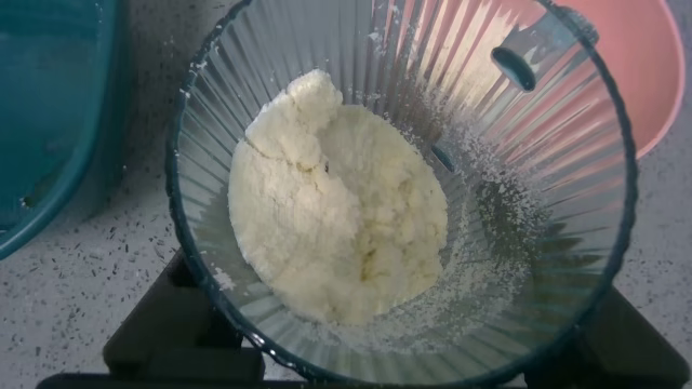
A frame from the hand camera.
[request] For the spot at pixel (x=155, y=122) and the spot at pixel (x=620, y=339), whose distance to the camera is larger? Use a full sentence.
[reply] Looking at the spot at pixel (x=155, y=122) and the spot at pixel (x=620, y=339), the one further back is the spot at pixel (x=155, y=122).
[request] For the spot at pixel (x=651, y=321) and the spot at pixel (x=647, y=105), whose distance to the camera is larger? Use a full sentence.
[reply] Looking at the spot at pixel (x=651, y=321) and the spot at pixel (x=647, y=105), the one further back is the spot at pixel (x=651, y=321).
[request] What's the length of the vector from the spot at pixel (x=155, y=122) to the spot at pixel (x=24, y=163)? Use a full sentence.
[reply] The 3D distance between the spot at pixel (x=155, y=122) and the spot at pixel (x=24, y=163) comes to 7.4 centimeters.
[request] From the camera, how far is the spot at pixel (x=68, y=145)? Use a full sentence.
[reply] The spot at pixel (x=68, y=145) lies at roughly 20.4 centimeters from the camera.
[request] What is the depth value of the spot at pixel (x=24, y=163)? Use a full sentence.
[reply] Relative to the camera, the spot at pixel (x=24, y=163) sits at a depth of 19.9 centimeters.
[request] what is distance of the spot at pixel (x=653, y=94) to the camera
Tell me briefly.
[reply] The spot at pixel (x=653, y=94) sits 18.8 centimeters from the camera.
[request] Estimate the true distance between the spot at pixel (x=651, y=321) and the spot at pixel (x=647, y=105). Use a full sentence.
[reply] The straight-line distance between the spot at pixel (x=651, y=321) and the spot at pixel (x=647, y=105) is 14.2 centimeters.
